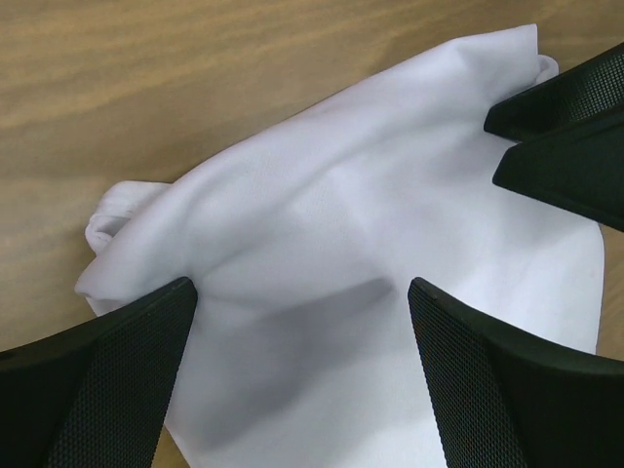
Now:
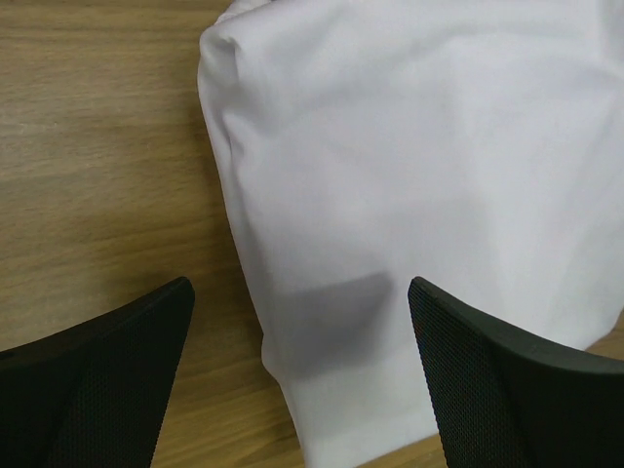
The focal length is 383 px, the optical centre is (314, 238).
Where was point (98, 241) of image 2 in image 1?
out of view
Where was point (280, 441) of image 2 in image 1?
out of view
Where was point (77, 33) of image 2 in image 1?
hidden
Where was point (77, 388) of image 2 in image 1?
on the gripper
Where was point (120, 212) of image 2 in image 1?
out of view
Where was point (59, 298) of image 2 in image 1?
out of view
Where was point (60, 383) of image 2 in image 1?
on the gripper
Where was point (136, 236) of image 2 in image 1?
out of view
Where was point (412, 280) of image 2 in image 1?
on the gripper
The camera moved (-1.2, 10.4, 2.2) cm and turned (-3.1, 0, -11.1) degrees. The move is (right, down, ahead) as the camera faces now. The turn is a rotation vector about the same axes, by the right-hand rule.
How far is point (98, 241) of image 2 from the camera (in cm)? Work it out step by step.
Same point in image 1: out of view, so can't triangulate
Estimated depth ≈ 14.5 cm
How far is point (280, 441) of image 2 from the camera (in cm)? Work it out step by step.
Same point in image 1: out of view, so can't triangulate
Estimated depth ≈ 19.2 cm
